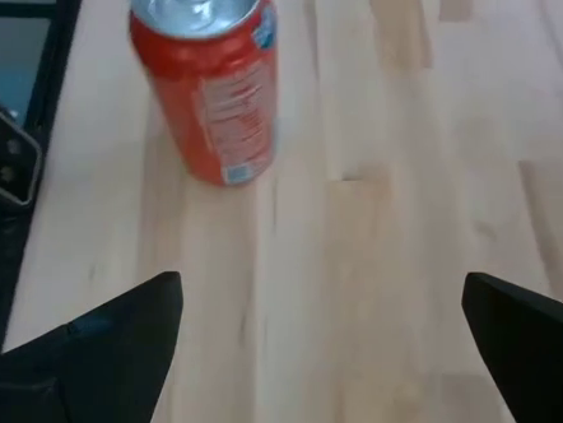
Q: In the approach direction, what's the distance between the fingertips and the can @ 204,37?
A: 8.1 cm.
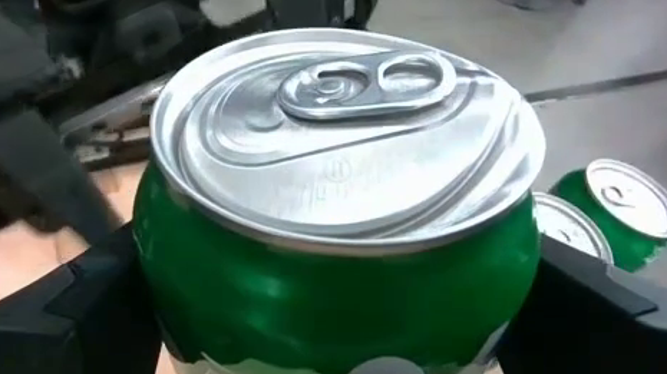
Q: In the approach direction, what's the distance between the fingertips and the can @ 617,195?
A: 13.5 cm.
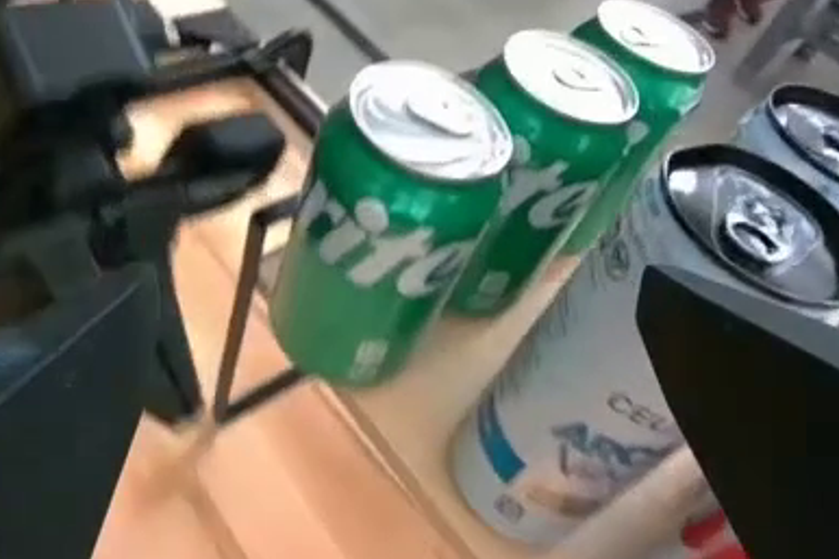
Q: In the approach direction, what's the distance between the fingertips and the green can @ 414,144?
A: 10.9 cm.
